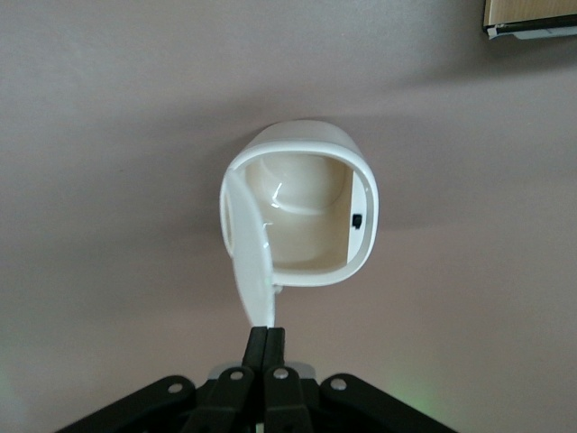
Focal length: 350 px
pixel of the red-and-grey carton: Not in this picture
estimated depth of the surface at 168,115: 0.39 m
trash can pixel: 306,149
